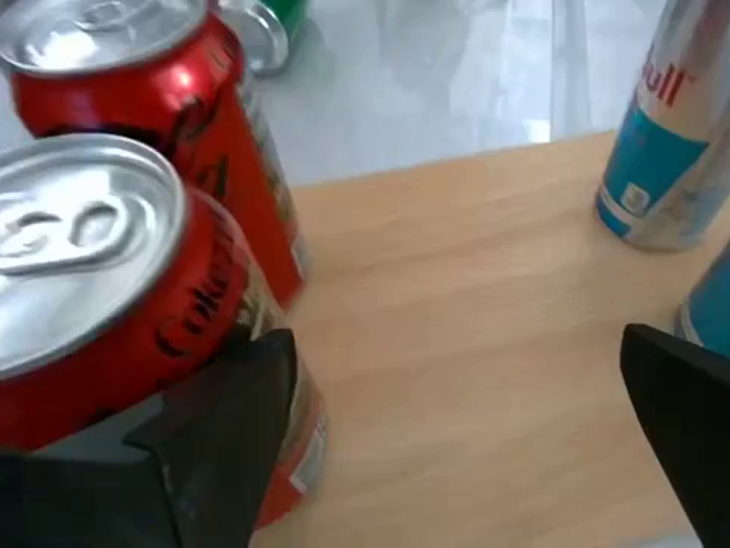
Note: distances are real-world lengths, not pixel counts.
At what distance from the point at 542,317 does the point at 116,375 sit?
166 millimetres

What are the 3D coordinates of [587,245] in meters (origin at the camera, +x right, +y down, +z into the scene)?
(0.107, -0.013, 0.227)

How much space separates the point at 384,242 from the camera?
24.1cm

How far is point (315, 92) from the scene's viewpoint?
39.6 centimetres

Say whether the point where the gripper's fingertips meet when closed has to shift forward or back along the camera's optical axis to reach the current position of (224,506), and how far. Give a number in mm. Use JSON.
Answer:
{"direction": "back", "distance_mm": 28}

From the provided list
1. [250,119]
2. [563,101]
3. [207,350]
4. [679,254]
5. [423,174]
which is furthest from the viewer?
[563,101]

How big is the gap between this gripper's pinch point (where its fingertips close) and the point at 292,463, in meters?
0.080

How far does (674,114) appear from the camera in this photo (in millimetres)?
170

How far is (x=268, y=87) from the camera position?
40.6 cm

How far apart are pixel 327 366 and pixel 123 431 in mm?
143

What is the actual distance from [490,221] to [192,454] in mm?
199

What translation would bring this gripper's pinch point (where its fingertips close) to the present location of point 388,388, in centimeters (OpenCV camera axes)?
(-1.1, 2.8, 9.1)

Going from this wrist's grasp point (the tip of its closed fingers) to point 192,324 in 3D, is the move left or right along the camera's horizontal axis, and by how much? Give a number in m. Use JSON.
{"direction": "left", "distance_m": 0.057}

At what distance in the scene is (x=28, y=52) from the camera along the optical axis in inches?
5.38

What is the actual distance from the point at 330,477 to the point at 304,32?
0.401 m

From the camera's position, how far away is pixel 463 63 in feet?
1.321

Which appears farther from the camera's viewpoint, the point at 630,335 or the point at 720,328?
the point at 720,328

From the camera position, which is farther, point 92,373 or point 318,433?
point 318,433

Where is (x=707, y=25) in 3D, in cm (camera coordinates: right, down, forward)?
(11.0, -8.0, 14.7)

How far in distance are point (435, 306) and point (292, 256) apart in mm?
66

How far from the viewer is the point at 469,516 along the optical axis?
16.8 centimetres

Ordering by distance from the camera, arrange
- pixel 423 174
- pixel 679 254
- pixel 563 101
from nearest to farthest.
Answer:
1. pixel 679 254
2. pixel 423 174
3. pixel 563 101

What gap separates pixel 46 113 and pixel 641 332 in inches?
6.02

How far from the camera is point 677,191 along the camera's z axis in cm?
19.0

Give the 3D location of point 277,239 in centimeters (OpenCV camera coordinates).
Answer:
(-3.4, -1.3, 19.8)

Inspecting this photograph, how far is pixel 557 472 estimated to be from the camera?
0.563 ft

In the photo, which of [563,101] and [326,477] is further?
[563,101]
